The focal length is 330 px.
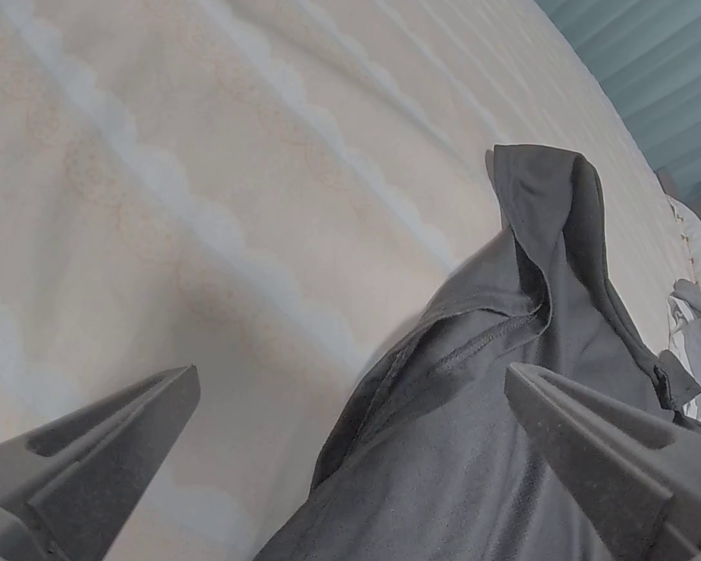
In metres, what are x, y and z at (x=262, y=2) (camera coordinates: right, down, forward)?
(-0.051, -0.153, 0.143)

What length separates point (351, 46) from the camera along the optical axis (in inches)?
6.80

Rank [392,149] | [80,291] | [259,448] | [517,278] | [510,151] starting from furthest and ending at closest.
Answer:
[510,151], [517,278], [392,149], [259,448], [80,291]

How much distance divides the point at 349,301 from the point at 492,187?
145 mm

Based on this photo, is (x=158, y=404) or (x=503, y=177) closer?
(x=158, y=404)

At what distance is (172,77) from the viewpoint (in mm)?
111

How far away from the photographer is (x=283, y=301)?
0.12 m

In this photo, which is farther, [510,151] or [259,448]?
[510,151]

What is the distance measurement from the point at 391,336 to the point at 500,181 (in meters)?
0.14

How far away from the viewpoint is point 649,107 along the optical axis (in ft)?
3.28

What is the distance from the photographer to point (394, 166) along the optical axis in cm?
16.7

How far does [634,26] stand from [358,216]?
5.132ft

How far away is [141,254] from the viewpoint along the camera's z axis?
3.89 inches

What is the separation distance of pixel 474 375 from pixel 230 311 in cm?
12.0

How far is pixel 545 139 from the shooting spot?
30.9 cm

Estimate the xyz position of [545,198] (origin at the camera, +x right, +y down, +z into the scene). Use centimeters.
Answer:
(14.7, -5.7, 22.4)

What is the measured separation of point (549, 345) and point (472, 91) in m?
0.21

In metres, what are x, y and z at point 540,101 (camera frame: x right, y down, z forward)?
(0.244, -0.215, 0.345)

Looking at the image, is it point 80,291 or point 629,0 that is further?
point 629,0

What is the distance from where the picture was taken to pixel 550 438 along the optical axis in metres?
0.07

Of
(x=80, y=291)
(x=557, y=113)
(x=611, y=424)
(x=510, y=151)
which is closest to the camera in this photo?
(x=611, y=424)

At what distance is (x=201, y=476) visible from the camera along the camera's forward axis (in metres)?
0.10

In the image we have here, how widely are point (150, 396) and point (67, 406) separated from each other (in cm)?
3.4
